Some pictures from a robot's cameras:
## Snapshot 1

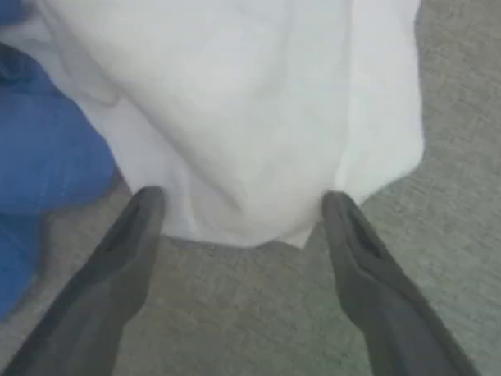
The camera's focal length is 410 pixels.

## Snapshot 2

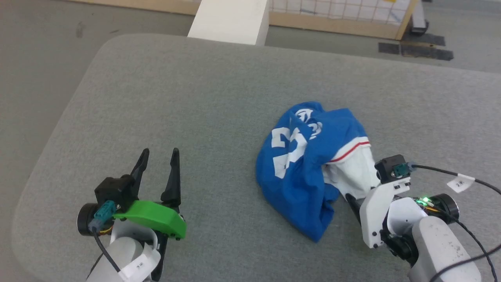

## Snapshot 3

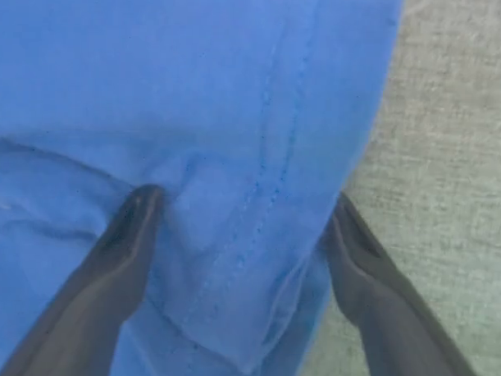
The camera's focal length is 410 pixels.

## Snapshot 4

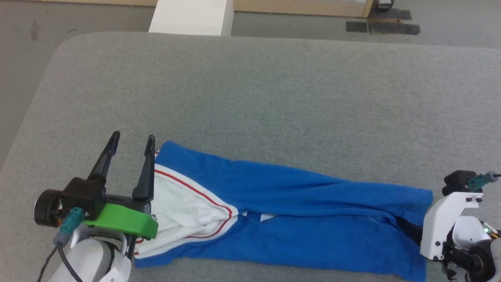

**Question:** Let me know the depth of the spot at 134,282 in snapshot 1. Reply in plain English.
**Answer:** The picture puts the spot at 134,282 in snapshot 1 at a depth of 8.7 centimeters.

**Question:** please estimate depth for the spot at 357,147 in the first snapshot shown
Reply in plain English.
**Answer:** As far as I can tell, the spot at 357,147 in the first snapshot shown is 11.3 centimeters from the camera.

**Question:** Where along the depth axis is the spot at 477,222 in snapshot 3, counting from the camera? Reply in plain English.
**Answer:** The distance between the camera and the spot at 477,222 in snapshot 3 comes out to 9.0 centimeters.

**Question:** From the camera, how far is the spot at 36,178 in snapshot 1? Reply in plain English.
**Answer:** The camera is separated from the spot at 36,178 in snapshot 1 by 10.4 centimeters.

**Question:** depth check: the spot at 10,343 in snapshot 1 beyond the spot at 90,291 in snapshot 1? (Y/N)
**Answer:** Y

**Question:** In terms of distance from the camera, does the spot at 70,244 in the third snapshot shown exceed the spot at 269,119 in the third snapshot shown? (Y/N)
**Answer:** Y

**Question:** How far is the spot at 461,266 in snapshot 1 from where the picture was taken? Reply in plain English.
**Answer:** The spot at 461,266 in snapshot 1 lies at roughly 11.0 centimeters from the camera.

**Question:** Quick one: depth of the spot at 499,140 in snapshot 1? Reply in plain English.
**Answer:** In camera coordinates, the spot at 499,140 in snapshot 1 has a depth of 11.5 centimeters.

